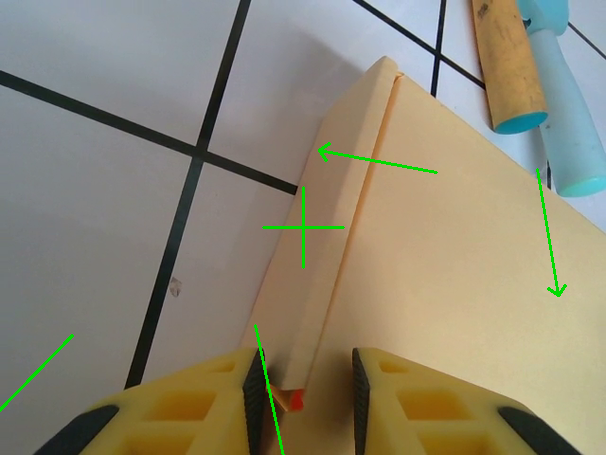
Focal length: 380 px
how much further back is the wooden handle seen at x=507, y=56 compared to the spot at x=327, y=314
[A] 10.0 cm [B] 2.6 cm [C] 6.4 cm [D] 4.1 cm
[A] 10.0 cm
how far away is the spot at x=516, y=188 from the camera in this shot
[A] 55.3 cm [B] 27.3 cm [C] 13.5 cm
[C] 13.5 cm
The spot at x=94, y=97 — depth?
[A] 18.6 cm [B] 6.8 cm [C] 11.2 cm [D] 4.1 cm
[C] 11.2 cm
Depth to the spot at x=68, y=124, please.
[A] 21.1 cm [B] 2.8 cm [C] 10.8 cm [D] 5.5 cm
[C] 10.8 cm
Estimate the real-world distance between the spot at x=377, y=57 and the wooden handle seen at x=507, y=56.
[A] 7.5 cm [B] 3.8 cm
[A] 7.5 cm
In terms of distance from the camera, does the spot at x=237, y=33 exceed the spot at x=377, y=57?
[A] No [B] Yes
[A] No
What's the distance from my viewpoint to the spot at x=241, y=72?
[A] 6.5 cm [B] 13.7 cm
[B] 13.7 cm
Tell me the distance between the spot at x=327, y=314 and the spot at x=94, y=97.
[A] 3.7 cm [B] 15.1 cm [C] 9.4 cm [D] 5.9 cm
[C] 9.4 cm
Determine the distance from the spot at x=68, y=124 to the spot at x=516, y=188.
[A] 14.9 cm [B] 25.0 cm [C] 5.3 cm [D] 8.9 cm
[A] 14.9 cm
